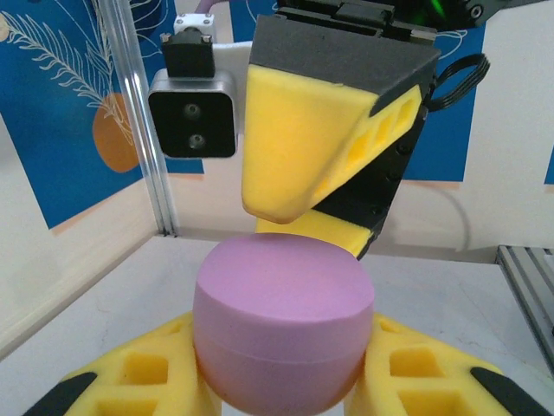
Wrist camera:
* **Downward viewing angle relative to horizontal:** 25°
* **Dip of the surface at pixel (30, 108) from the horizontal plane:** 90°
